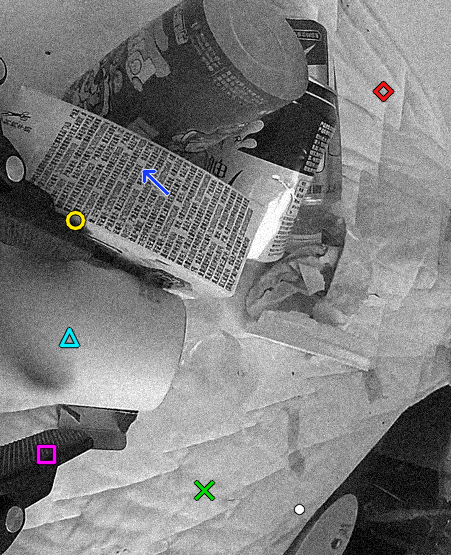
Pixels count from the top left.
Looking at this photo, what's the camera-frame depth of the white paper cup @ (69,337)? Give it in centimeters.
10.8
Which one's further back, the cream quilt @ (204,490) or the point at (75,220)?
cream quilt @ (204,490)
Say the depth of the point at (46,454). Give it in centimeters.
7.9
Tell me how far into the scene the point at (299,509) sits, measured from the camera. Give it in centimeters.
32.6
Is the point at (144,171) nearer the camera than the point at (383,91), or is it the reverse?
point at (144,171)
